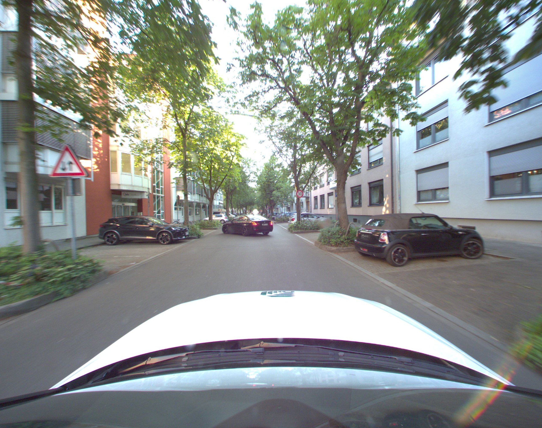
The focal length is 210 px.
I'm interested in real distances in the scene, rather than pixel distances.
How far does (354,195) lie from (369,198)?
10.1 feet

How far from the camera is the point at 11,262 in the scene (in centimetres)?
403

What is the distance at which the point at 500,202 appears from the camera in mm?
7749

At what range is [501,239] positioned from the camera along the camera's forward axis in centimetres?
785

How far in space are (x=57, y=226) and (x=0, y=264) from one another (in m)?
9.12

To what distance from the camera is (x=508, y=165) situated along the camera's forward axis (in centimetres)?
756

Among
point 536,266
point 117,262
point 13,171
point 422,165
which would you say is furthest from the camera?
point 422,165

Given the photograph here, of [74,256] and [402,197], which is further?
[402,197]

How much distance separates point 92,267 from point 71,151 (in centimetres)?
274

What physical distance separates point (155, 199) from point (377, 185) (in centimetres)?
2185

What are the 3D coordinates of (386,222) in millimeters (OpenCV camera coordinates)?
(3363, 246, 5891)

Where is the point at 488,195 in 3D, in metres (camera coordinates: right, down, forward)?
(8.87, -0.74, 8.22)

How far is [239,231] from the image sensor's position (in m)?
14.4

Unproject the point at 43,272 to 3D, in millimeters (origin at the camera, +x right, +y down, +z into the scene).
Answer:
(-4376, 1109, 4070)

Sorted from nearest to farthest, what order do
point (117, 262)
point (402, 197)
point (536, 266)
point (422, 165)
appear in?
1. point (536, 266)
2. point (117, 262)
3. point (422, 165)
4. point (402, 197)

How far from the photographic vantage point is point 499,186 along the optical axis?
7.95 meters

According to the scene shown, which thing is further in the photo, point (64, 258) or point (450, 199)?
point (450, 199)

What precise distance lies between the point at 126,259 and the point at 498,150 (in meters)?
14.6

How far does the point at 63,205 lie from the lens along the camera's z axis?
453 inches

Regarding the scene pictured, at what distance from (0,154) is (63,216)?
3.85 metres

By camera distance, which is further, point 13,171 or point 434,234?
point 13,171

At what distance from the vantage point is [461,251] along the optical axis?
5.86 meters

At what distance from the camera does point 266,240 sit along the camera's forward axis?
10955mm
